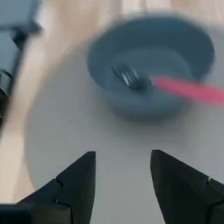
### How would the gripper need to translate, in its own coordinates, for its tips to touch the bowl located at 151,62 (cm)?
6.8 centimetres to the right, then 2.1 centimetres up, then 26.5 centimetres forward.

